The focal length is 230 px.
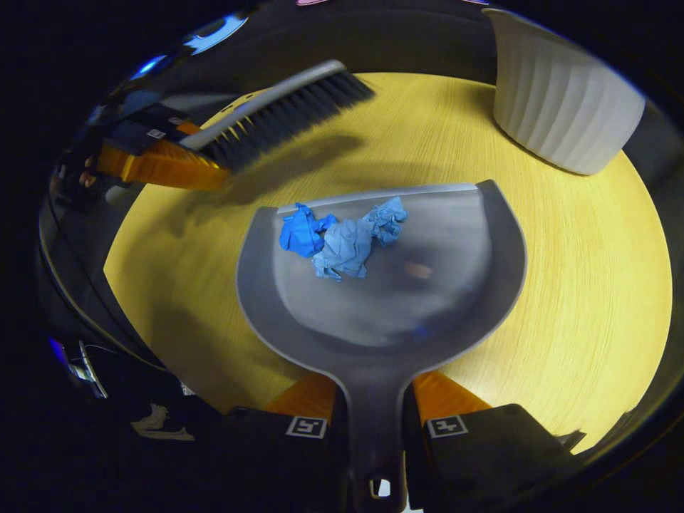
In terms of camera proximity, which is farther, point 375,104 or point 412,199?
point 375,104

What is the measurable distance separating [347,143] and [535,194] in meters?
0.223

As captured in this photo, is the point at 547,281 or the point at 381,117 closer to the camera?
the point at 547,281

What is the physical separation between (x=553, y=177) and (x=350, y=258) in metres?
0.259

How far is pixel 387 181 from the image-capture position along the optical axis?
0.207 m

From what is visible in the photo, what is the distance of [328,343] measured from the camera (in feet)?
0.481

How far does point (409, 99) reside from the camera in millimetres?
269

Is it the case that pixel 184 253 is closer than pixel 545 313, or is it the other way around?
pixel 545 313

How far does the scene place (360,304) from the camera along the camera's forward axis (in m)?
0.158

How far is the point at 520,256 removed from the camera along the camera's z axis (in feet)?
0.357

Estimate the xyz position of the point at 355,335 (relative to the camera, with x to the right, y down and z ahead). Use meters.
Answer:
(0.009, 0.062, 0.149)

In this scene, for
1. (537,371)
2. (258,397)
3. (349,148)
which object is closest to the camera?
(537,371)

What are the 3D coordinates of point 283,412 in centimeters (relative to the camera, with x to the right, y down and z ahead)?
(-2.9, 7.6, 7.5)

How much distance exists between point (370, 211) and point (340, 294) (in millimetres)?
75

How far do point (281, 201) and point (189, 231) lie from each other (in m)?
0.152

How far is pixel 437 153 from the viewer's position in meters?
0.207

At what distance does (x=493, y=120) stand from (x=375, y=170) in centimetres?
21.6

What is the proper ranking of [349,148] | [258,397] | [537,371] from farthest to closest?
1. [349,148]
2. [258,397]
3. [537,371]

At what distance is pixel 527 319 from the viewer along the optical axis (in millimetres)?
126

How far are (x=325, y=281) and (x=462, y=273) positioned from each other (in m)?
0.101

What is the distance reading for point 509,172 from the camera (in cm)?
17.8

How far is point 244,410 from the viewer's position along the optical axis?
66mm

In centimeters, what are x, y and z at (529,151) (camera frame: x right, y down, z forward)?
(22.7, -15.5, 18.2)
